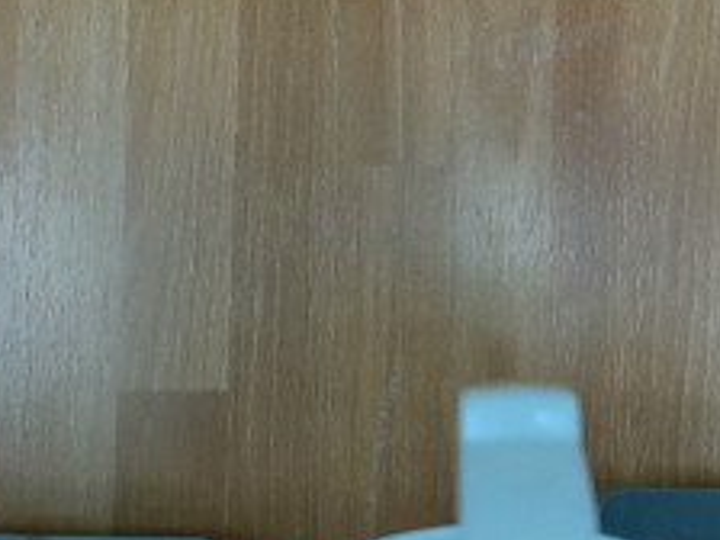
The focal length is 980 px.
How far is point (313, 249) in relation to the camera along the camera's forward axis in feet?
0.826

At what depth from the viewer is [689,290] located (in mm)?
248

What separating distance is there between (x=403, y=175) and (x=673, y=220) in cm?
7.1

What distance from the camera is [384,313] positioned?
25.0cm

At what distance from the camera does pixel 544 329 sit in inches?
9.79

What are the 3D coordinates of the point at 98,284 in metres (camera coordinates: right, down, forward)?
(-0.065, 0.004, 0.253)

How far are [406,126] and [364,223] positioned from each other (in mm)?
27

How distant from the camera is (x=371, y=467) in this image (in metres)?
0.249

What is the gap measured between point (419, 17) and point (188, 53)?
2.34 inches

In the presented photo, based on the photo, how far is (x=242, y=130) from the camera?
0.254 m

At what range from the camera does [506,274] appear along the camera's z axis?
0.819 ft

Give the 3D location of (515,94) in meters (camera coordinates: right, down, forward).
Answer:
(0.040, -0.045, 0.252)

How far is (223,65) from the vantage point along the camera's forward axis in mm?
255

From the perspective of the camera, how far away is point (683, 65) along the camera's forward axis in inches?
9.86

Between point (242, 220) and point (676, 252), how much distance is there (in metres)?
0.112

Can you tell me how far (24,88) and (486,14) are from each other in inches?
4.65

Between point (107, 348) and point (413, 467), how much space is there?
82 millimetres

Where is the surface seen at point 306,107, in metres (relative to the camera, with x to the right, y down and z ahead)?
(-0.013, -0.041, 0.253)
